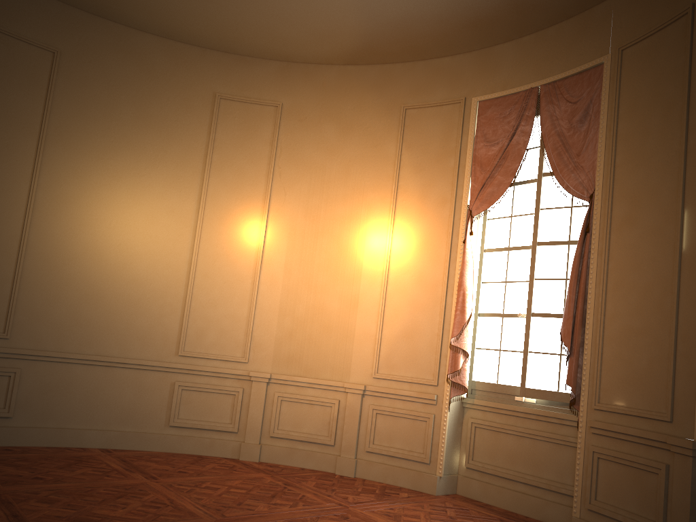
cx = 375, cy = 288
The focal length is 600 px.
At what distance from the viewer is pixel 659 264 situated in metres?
4.08

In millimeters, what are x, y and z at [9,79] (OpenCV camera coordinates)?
(-3396, -1936, 5583)

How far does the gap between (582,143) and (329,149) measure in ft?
8.74

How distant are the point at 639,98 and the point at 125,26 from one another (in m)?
5.03

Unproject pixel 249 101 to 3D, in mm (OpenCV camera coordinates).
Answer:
(-1363, -2024, 6515)

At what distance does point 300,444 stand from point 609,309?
3284 millimetres

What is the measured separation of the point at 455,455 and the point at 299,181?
3223 millimetres

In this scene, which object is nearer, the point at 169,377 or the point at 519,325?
the point at 519,325

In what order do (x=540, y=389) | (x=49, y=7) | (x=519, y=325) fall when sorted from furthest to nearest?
1. (x=49, y=7)
2. (x=519, y=325)
3. (x=540, y=389)

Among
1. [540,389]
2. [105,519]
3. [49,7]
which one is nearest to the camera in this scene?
[105,519]

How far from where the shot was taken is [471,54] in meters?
5.96

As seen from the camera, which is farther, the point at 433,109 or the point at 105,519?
the point at 433,109

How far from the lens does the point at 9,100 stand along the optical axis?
558 cm

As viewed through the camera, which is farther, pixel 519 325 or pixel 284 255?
pixel 284 255

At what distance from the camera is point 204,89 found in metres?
6.46

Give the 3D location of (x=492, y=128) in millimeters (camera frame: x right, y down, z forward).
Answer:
(1095, -1504, 5663)

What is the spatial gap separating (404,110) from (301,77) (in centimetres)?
124

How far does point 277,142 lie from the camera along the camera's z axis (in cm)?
650

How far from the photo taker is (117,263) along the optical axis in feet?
19.9

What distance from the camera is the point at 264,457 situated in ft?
19.9

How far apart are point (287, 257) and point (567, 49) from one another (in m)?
3.32

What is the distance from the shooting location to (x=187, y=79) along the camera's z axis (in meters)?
6.42

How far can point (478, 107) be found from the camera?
583cm
